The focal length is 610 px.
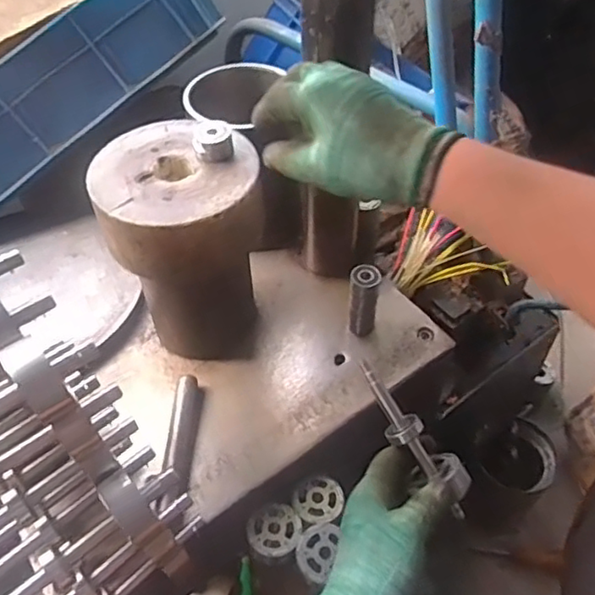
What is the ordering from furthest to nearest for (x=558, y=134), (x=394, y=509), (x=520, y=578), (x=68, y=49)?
(x=558, y=134) → (x=520, y=578) → (x=68, y=49) → (x=394, y=509)

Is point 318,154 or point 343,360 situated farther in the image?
point 343,360

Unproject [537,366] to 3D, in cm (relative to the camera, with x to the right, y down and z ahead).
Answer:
(42.2, 12.1, 106.0)

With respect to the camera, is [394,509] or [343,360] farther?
[343,360]

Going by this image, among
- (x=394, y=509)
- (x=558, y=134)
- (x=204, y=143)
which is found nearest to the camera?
(x=394, y=509)

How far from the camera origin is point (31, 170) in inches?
29.26

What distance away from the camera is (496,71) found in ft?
2.05

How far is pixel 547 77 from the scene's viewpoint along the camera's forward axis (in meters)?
1.50

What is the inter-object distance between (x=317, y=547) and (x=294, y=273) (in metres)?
0.31

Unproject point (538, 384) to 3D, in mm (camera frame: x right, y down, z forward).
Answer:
(438, 158, 1097)

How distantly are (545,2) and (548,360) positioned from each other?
0.92 m

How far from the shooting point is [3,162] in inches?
28.61

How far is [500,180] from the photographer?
15.12 inches

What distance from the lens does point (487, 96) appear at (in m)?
0.65

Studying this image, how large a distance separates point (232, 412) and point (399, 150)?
1.068 ft

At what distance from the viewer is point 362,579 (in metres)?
0.43

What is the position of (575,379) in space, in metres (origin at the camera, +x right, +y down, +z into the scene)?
(0.484, 0.143, 1.052)

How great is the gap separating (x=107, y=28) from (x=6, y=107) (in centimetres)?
15.0

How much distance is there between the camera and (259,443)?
23.61 inches

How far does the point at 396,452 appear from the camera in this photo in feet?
1.69

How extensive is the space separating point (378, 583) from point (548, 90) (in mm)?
1437

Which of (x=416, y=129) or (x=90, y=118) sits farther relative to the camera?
(x=90, y=118)

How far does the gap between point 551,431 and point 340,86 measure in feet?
3.06
